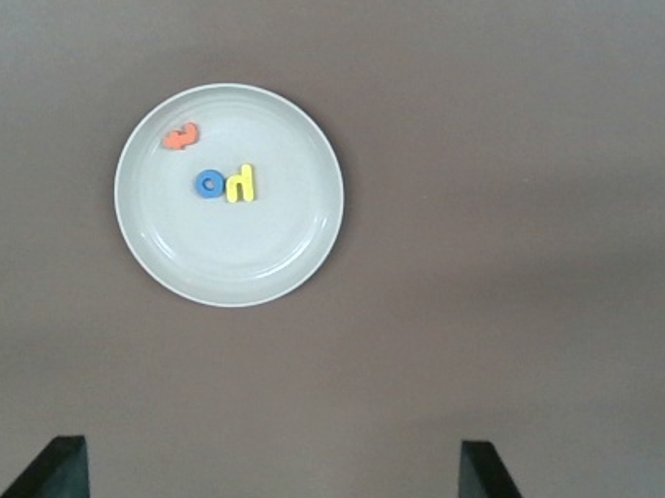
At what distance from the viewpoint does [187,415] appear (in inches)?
24.90

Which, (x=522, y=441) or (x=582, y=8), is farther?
(x=522, y=441)

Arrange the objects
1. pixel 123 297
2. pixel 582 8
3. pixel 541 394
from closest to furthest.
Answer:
pixel 582 8
pixel 123 297
pixel 541 394

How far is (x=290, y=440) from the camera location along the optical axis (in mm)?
645

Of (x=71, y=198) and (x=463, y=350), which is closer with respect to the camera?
(x=71, y=198)

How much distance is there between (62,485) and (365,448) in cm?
54.5

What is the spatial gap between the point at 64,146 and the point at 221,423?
0.31 metres

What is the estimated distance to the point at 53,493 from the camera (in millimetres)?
131

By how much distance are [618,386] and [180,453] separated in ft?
1.47

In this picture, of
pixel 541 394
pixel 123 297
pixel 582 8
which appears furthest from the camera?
pixel 541 394

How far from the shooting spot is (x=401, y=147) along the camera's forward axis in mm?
564

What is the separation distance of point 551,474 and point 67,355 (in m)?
0.51

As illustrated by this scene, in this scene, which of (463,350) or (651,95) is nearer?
(651,95)

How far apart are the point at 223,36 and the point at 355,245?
219 millimetres

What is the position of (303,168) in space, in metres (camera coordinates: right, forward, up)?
(-0.026, 0.561, 0.071)

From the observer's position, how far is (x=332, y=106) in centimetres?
55.1

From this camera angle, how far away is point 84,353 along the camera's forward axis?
609mm

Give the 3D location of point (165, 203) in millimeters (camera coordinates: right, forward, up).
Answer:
(-149, 563, 41)

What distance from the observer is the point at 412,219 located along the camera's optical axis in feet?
1.92

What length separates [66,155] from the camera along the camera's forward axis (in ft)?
1.82

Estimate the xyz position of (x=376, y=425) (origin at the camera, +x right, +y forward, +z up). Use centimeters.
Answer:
(4.4, 64.4, -17.7)

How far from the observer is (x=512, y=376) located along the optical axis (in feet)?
2.08

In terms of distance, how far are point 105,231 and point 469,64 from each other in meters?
0.36
